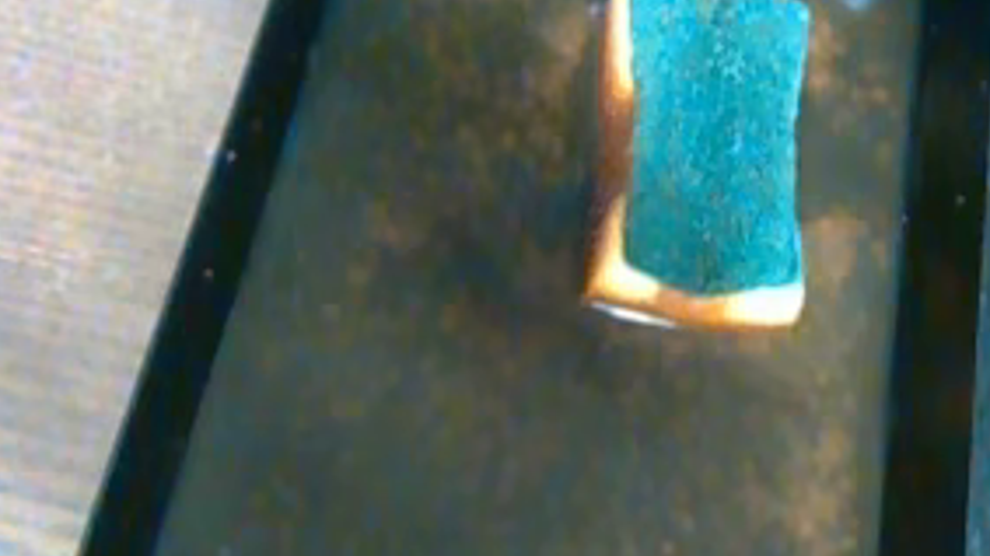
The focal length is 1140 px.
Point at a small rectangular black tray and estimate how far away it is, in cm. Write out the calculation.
Position in the image: (512, 526)
Opposite edges: (208, 189), (973, 323)
Apparent size = √((973 − 208)² + (323 − 189)²) = 777 px
True size ≈ 18.7 cm
Distance = focal length × true size ÷ apparent size = 1140 × 18.7 ÷ 777 = 27.4 cm
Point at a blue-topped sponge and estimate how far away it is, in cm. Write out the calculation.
Position in the image: (697, 250)
Opposite edges: (604, 143), (792, 155)
Apparent size = √((792 − 604)² + (155 − 143)²) = 188 px
True size ≈ 4.9 cm
Distance = focal length × true size ÷ apparent size = 1140 × 4.9 ÷ 188 = 29.7 cm
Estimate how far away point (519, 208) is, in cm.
30.0
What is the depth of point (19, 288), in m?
0.263
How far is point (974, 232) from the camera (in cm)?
29.5
